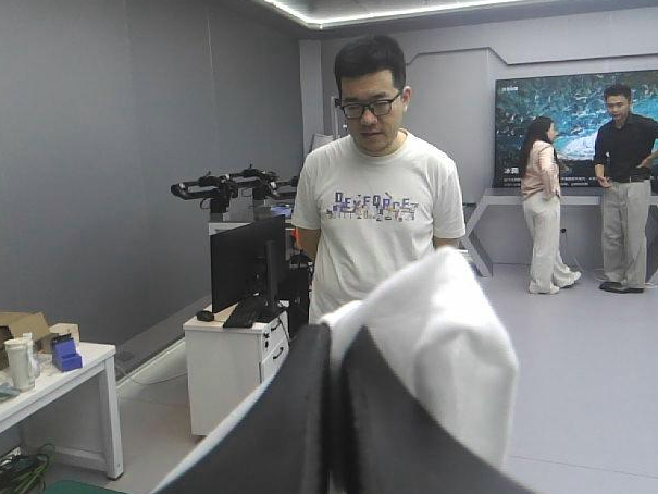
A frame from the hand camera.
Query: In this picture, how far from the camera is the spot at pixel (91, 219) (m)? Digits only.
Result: 2.87
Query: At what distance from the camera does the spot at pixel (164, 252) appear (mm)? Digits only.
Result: 3520
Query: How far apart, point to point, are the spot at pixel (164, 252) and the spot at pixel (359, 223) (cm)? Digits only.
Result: 232
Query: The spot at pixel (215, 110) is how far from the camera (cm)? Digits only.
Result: 405
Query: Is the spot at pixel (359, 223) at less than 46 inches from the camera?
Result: No
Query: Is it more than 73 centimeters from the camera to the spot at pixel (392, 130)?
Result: Yes
